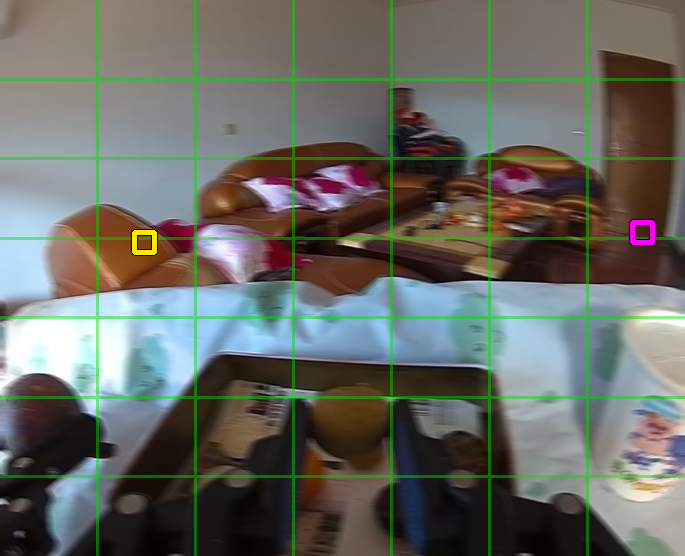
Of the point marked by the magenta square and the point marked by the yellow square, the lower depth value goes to the point marked by the yellow square.
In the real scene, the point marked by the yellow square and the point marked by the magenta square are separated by 452.6 cm, point to point.
